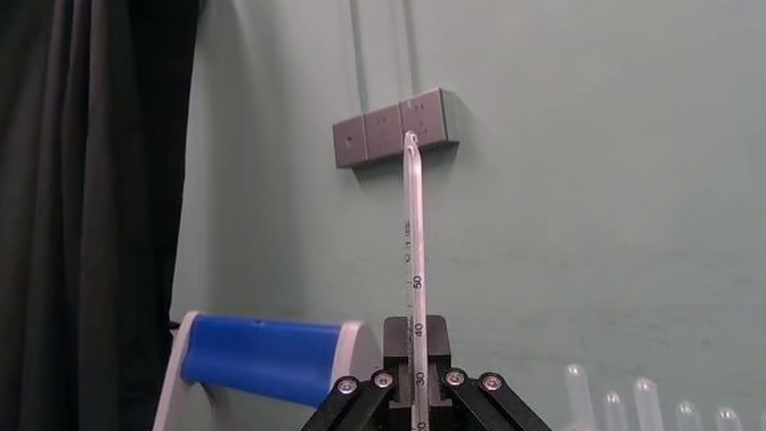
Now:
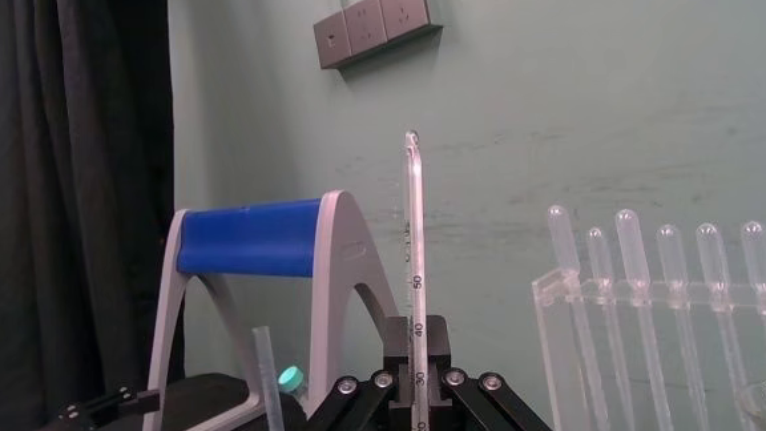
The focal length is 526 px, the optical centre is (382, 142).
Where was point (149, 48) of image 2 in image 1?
[168, 127]
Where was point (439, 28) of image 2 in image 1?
[455, 144]
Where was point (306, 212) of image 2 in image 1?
[324, 339]
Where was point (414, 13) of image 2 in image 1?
[432, 128]
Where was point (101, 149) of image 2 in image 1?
[112, 230]
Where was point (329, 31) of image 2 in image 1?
[347, 133]
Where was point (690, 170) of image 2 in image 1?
[699, 314]
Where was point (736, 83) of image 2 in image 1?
[743, 233]
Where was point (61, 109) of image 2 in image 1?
[78, 186]
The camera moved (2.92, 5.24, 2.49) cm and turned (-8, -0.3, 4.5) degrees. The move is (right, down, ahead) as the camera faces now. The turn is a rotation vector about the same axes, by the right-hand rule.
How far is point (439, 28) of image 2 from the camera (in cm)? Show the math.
In image 1: (455, 144)
Lens distortion: small
Without the rotation = (455, 144) rotated by (8, 0.3, -4.5) degrees = (456, 64)
Parallax in y = 64 − 28 = 36 px
Pixels from centre = 64 − 142 = -78 px
Depth = (focal length × move down − pixels from centre × move ahead) / parallax = (526 × 5.24 − (-78) × 2.49) / 36 = (2756.24 − (-194.22)) / 36 = 2950.46 / 36 = 82.0 cm
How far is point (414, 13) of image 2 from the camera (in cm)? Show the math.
In image 1: (432, 128)
Lens distortion: small
Without the rotation = (432, 128) rotated by (8, 0.3, -4.5) degrees = (431, 50)
Parallax in y = 50 − 13 = 37 px
Pixels from centre = 50 − 142 = -92 px
Depth = (focal length × move down − pixels from centre × move ahead) / parallax = (526 × 5.24 − (-92) × 2.49) / 37 = (2756.24 − (-229.08)) / 37 = 2985.32 / 37 = 80.7 cm
